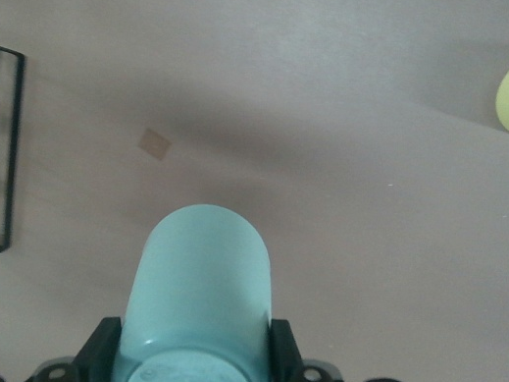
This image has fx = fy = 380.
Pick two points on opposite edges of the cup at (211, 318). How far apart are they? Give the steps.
Real size ≈ 5.6 cm
Edge pixels: (125, 318), (270, 318)
Apparent size = 270 − 125 = 145 px
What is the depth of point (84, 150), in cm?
40.0
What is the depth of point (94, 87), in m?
0.38
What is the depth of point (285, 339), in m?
0.14
